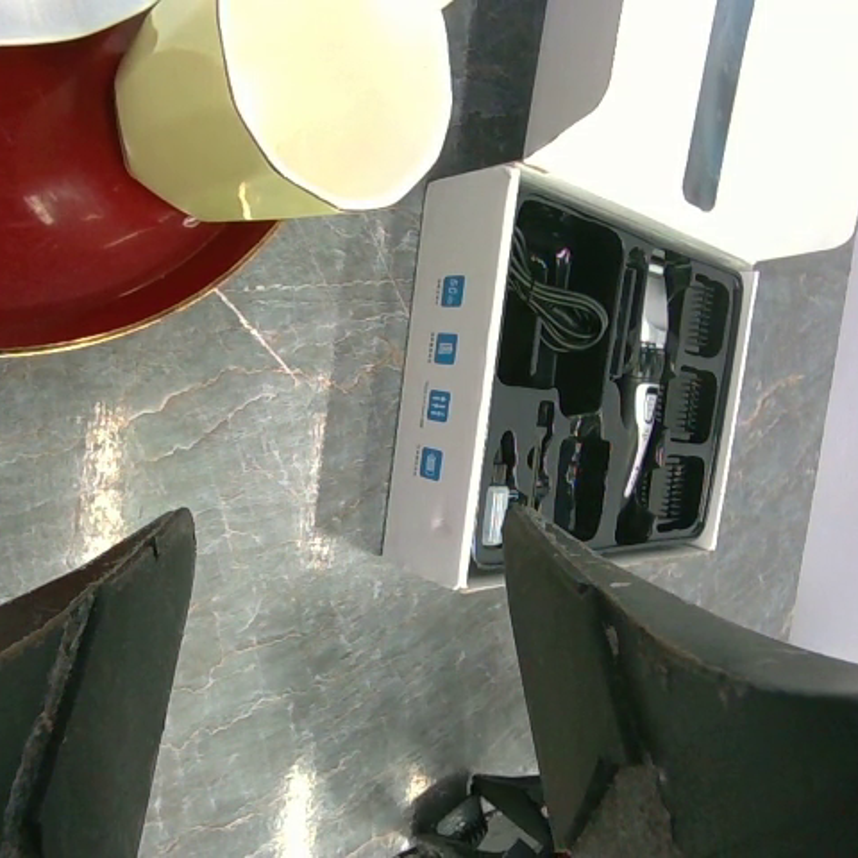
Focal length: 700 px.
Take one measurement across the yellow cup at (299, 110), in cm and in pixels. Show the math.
Actual size ≈ 11.0 cm
Endpoints: (118, 110), (449, 110)
Size in the image = 449 - 118 = 331 px
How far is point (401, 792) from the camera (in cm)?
43.0
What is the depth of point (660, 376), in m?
0.450
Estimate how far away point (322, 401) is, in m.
0.352
